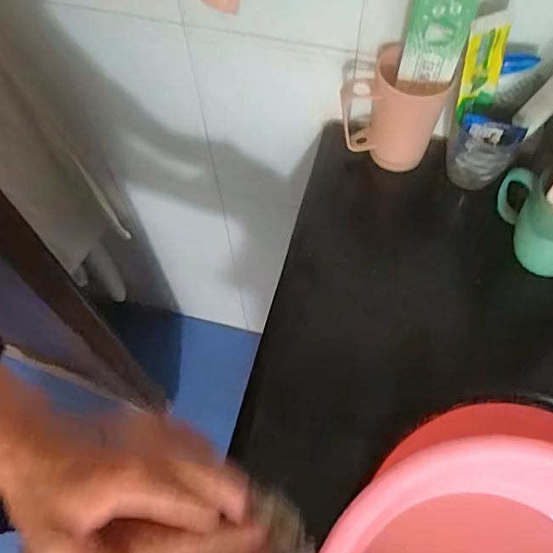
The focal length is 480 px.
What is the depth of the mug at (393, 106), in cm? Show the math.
Endpoints: (401, 45), (345, 145)
Real size ~ 12.6 cm
Apparent size = sqrt((401 - 345)**2 + (145 - 45)**2) = 115 px
Distance from the camera = focal length * real size / apparent size = 480 * 12.6 / 115 = 52.6 cm
